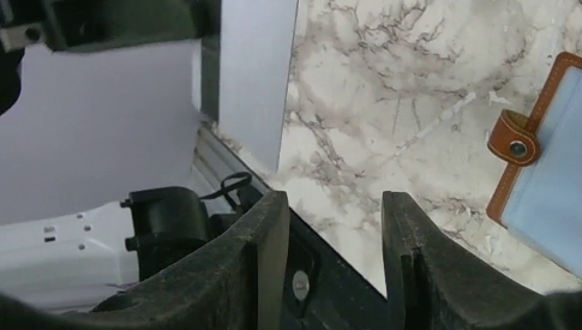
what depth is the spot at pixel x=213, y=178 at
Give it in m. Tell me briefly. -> The spot at pixel x=213, y=178 sits 0.756 metres from the camera.
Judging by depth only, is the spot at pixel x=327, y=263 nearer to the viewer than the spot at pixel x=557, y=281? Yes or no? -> No
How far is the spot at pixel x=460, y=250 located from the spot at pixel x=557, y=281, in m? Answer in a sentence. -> Between the spot at pixel x=460, y=250 and the spot at pixel x=557, y=281, the distance is 0.221 metres.
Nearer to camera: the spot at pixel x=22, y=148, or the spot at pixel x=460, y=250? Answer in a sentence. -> Comparing the spot at pixel x=22, y=148 and the spot at pixel x=460, y=250, the smaller distance from the camera belongs to the spot at pixel x=460, y=250.
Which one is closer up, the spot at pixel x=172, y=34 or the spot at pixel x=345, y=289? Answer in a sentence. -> Measured from the camera, the closer of the spot at pixel x=172, y=34 and the spot at pixel x=345, y=289 is the spot at pixel x=172, y=34.
